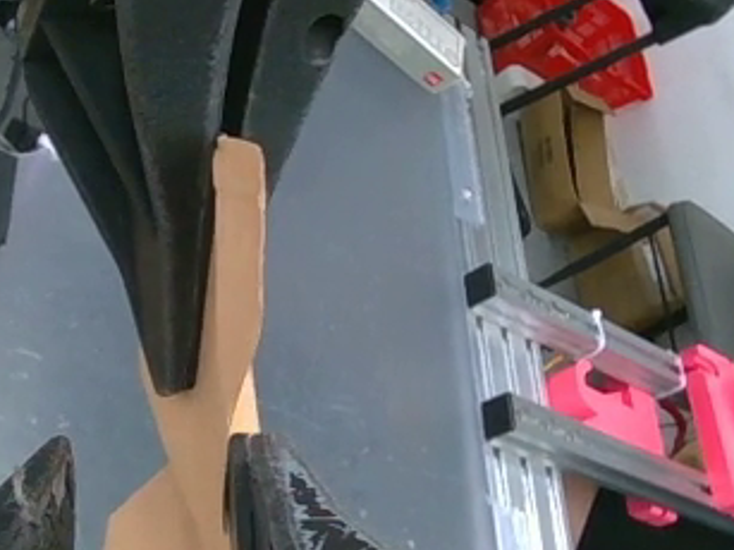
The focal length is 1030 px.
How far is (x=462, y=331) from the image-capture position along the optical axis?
31.23 inches

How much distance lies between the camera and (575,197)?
2.71m

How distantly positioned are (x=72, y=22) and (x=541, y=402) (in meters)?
0.68

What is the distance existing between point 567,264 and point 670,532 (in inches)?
62.63

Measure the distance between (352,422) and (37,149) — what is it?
26.0 cm

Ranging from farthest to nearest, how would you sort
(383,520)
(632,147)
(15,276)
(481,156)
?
1. (632,147)
2. (481,156)
3. (383,520)
4. (15,276)

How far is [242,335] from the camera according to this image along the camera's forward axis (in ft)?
0.59

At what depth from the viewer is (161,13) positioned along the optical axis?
159 mm

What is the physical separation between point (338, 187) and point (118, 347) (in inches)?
10.23

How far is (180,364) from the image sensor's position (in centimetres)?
19.9

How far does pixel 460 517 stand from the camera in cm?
69.8

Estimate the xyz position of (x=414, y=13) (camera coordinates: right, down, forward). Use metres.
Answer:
(0.038, -0.224, 0.895)

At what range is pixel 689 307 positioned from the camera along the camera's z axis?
7.339ft

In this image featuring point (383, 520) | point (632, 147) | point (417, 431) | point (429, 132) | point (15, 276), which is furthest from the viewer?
point (632, 147)

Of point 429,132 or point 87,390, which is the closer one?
point 87,390

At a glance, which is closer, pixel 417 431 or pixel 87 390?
pixel 87 390

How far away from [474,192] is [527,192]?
1928mm

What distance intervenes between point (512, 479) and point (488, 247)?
0.665 feet

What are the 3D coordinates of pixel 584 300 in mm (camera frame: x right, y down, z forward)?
(513, 61, 2577)

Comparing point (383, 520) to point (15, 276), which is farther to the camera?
point (383, 520)

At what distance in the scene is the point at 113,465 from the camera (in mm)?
513

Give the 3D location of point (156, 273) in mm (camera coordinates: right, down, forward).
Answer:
(-41, 0, 194)

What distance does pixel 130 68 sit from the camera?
0.17m
